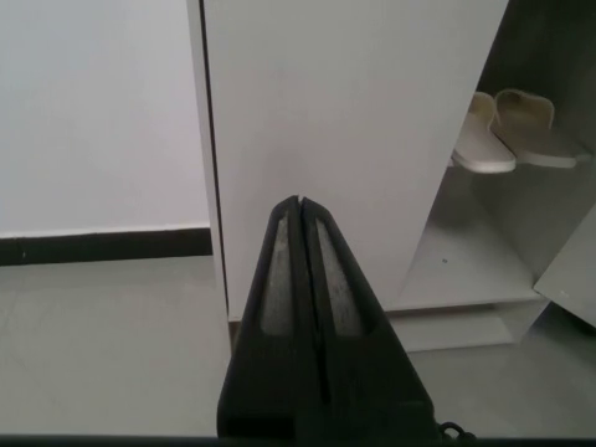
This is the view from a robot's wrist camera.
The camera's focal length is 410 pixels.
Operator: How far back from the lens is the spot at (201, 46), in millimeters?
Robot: 299 millimeters
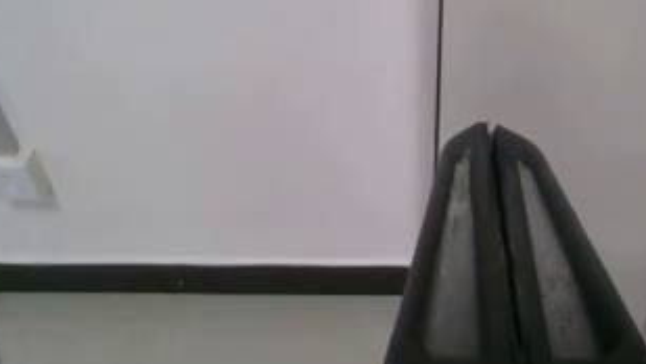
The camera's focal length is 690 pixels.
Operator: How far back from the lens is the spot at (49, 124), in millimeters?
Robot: 971 millimeters
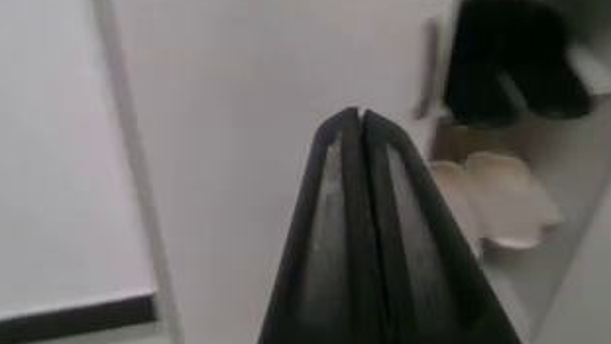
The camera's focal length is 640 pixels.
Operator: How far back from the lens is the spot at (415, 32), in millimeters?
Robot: 454 millimeters
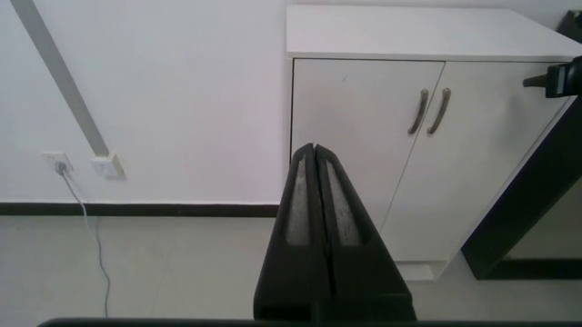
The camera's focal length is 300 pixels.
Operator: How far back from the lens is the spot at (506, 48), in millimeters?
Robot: 476 millimeters
